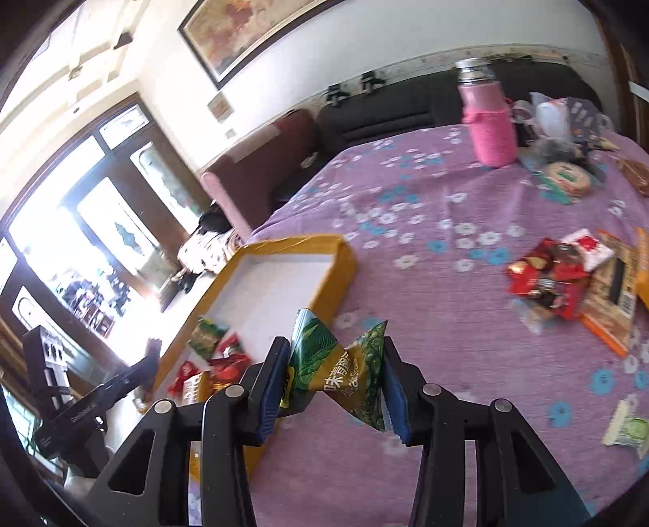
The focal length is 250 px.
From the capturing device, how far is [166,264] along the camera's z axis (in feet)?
8.998

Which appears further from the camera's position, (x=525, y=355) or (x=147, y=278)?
(x=147, y=278)

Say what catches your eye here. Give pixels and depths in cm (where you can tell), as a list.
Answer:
- tray [325,284]: 26.2 cm
- pink-sleeved flask [489,122]: 26.9 cm
- small green candy [631,430]
- green snack packet [337,371]: 9.4 cm

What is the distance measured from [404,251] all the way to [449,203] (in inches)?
4.09

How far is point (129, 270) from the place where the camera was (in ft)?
7.621

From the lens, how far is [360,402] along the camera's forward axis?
0.091 meters

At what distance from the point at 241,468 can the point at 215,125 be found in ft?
9.906

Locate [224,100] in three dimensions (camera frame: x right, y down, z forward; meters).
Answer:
(-1.061, -1.775, 1.845)

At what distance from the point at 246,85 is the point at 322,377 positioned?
2.475 meters

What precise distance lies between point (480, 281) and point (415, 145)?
439 millimetres

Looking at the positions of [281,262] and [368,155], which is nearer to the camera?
[281,262]

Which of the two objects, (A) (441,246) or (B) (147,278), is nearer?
(A) (441,246)

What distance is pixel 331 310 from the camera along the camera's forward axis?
273 millimetres

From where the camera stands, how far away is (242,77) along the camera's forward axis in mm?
1578

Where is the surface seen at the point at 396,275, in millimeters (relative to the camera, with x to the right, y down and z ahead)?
(74, -3, 277)

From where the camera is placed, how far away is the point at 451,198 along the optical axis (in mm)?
311

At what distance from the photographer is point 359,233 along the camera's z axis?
367 millimetres

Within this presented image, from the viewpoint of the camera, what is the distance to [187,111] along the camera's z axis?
6.843 feet
